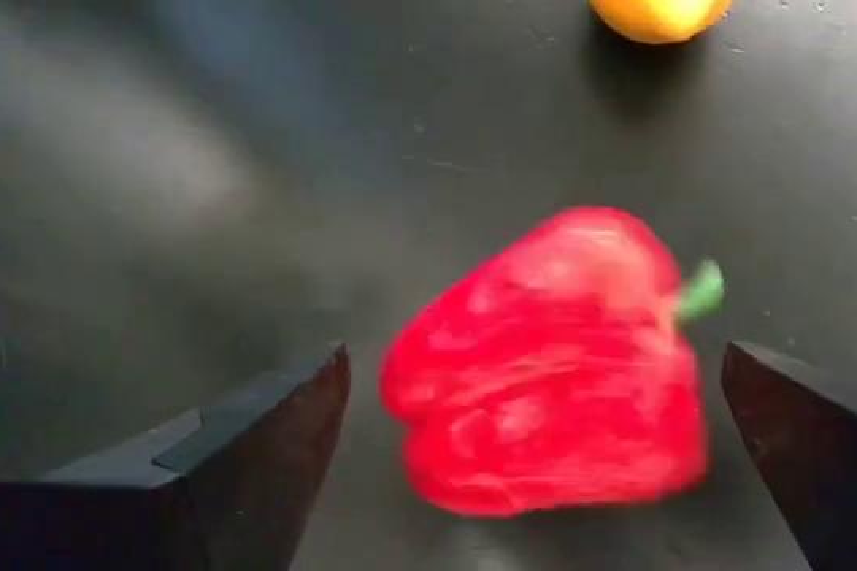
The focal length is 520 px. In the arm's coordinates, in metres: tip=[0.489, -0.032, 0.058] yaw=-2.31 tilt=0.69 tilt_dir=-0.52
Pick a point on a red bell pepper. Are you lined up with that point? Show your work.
Red bell pepper: pixel (551, 373)
Where the gripper would land if lowered vertically: (553, 372)
Offset right in the picture ≈ 0.000 m
Offset up in the picture ≈ 0.000 m
Picture right, in the arm's axes = (cos(yaw), sin(yaw)) = (cos(-2.31), sin(-2.31)) = (-0.674, -0.739)
Picture up, in the arm's axes = (-sin(yaw), cos(yaw)) = (0.739, -0.674)
Move = offset right × picture right + offset up × picture up = 0.000 × (-0.674, -0.739) + 0.000 × (0.739, -0.674) = (0.000, 0.000) m
Target = tip + move = (0.489, -0.032) + (0.000, 0.000) = (0.489, -0.032) m
Length of the move = √(0.000² + 0.000²) = 0.000 m
Lined up (within 0.02 m)? 0.000 < 0.02, so yes
